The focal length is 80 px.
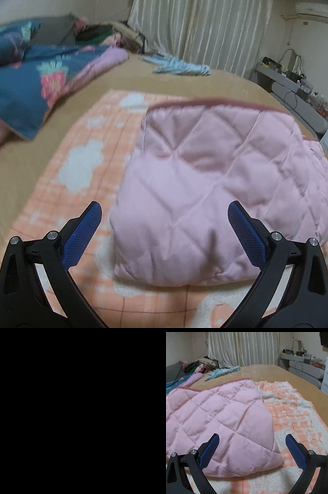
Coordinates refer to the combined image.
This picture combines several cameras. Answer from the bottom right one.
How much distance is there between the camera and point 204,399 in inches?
8.32

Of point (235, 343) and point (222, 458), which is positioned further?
point (235, 343)

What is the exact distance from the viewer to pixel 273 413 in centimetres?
28.9

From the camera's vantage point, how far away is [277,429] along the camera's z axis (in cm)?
23.0

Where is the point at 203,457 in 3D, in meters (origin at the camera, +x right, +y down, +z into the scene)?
(-0.043, 0.043, 0.064)

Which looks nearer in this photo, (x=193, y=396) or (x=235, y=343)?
(x=193, y=396)

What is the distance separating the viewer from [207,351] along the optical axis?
6.154ft

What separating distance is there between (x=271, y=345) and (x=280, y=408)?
2.608 meters

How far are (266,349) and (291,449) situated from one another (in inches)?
108.14

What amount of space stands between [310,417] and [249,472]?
0.914ft

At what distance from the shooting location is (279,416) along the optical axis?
273 millimetres

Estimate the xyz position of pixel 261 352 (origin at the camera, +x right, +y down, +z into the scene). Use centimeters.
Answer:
(41.1, -184.3, 199.6)

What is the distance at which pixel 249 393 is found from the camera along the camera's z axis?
216 millimetres

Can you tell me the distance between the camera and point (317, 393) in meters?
0.366

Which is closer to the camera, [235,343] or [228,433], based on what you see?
[228,433]

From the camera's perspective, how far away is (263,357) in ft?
6.908

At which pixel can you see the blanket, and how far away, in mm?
(296, 417), 255 mm

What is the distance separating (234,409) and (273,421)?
5.54 inches
